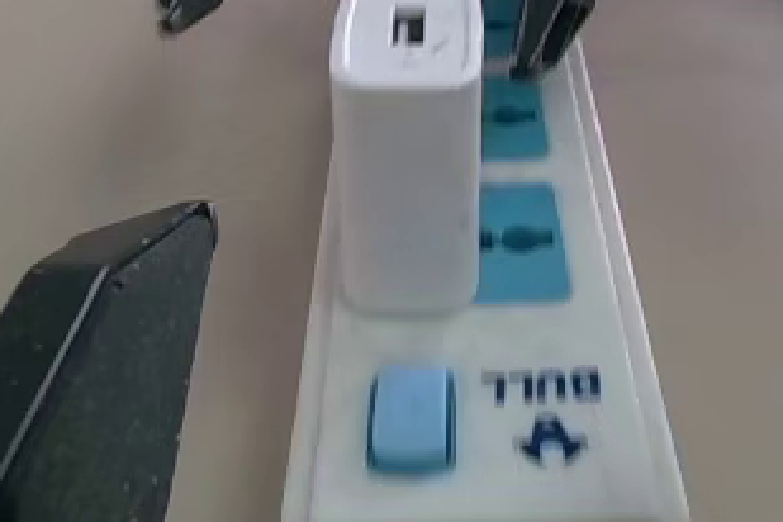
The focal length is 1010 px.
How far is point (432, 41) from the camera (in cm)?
15.6
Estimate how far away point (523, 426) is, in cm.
15.2
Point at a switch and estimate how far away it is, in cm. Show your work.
Position in the image: (411, 416)
Endpoints: (368, 420), (454, 420)
Size in the image = 454 - 368 = 86 px
Actual size ≈ 1.3 cm
Distance from the camera = focal length * actual size / size in the image = 1010 * 1.3 / 86 = 15.3 cm
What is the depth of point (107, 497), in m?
0.073
